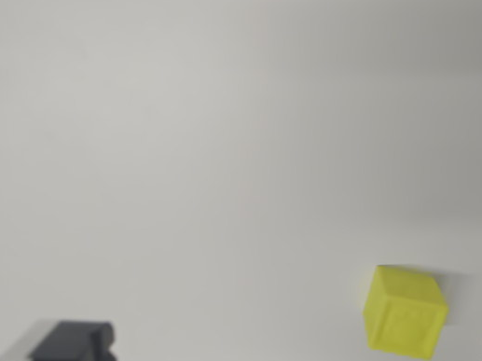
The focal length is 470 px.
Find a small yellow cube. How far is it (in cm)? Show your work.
Pixel: (406, 311)
Endpoints: (396, 353), (414, 272)
Span in the image = sqrt((414 - 396)^2 + (353 - 272)^2) = 83 px
Actual span ≈ 7.4 cm
Distance = focal length * actual span / span in the image = 470 * 7.4 / 83 = 41.9 cm
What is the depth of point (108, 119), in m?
0.39
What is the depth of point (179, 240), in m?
0.43
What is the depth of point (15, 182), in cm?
41.2
